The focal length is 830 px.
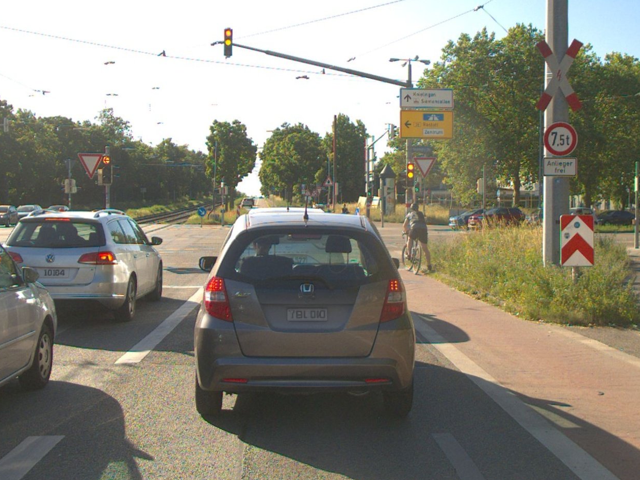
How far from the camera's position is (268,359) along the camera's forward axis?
587 cm

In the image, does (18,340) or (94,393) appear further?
(94,393)

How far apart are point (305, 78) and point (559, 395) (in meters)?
20.4

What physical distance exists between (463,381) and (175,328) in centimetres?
447

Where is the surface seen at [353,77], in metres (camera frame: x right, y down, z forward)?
(1.17, -5.56, 29.61)

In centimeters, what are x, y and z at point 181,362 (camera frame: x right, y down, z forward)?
(-143, 120, 861)

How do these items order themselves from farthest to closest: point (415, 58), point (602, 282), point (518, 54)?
point (518, 54) → point (415, 58) → point (602, 282)

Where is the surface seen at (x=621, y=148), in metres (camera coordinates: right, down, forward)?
(28.51, -8.21, 78.61)

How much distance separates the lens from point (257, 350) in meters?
5.90

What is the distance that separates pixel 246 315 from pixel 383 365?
1.03 meters

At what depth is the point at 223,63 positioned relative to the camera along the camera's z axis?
74.3 ft

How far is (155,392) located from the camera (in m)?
7.12

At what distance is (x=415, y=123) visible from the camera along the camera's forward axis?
29940 millimetres

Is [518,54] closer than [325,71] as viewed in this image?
No

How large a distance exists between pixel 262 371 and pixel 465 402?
6.42ft

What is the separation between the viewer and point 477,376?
26.4ft

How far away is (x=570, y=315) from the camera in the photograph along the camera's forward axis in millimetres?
12334

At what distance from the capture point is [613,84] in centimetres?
7872

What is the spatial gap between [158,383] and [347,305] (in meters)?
2.39

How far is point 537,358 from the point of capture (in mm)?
9148

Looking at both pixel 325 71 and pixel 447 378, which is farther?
pixel 325 71

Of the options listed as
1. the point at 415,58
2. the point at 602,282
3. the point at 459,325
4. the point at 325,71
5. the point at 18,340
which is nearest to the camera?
the point at 18,340

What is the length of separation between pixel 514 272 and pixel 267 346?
31.0 feet
